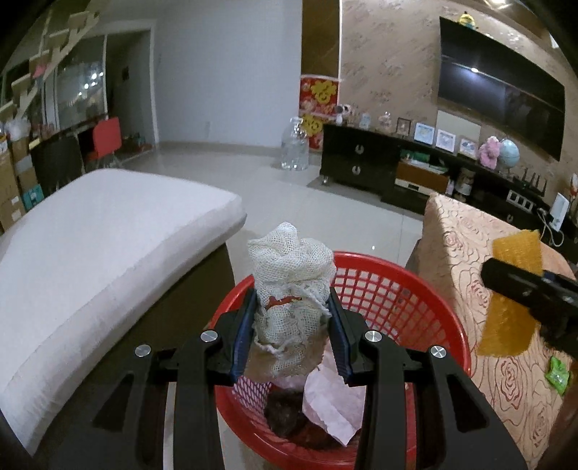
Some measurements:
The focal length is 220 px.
(1) Given point 269,111 and point 270,332, return the one farther from the camera. Tell me briefly.
Solution: The farther one is point 269,111.
(2) Guess how far point 238,199 is from the lens. Tell me briefly.
Solution: It's about 1.4 feet away.
(3) Is point 262,179 farther from the camera than point 287,293?
Solution: yes
